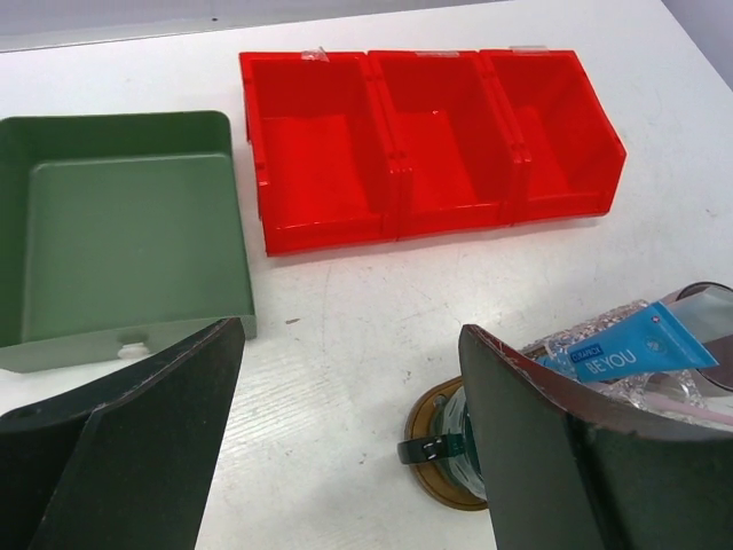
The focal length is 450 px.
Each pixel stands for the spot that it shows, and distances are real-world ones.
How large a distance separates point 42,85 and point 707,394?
25.49 inches

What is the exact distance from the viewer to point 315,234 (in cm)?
39.3

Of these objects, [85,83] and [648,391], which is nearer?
[648,391]

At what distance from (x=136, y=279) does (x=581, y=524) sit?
39.2 centimetres

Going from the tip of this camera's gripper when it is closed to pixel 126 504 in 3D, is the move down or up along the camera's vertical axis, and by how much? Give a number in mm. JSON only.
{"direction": "down", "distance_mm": 23}

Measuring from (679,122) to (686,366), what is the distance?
487mm

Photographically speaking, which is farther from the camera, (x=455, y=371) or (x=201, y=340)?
(x=455, y=371)

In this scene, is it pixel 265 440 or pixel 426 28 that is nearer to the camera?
pixel 265 440

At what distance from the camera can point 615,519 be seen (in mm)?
59

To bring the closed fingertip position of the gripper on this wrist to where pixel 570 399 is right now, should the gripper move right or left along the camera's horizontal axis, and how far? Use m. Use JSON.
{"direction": "right", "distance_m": 0.043}

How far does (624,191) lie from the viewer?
531mm

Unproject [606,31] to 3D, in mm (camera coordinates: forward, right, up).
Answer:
(643, 350, 359)

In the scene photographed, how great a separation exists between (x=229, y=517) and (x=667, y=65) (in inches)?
30.89

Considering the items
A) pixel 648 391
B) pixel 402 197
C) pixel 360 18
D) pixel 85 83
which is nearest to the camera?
pixel 648 391

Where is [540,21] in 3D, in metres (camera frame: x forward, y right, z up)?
(0.623, 0.246, 0.362)

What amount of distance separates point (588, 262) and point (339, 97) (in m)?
0.315

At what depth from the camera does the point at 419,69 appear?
0.449 meters

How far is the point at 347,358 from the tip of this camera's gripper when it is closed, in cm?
25.1

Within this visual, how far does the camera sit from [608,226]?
507mm

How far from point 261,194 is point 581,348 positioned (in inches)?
10.48

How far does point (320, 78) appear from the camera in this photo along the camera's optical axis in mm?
432

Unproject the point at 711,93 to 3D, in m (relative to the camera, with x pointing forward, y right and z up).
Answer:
(0.634, 0.495, 0.266)

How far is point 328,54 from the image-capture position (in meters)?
0.418

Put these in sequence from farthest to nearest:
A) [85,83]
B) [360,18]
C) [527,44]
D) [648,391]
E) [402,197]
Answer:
[527,44] > [360,18] > [85,83] > [402,197] > [648,391]

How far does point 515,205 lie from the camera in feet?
1.423

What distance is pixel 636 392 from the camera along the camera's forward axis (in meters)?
0.317

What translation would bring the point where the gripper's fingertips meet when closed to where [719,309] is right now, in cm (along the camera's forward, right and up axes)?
(10.6, 20.9, 0.0)
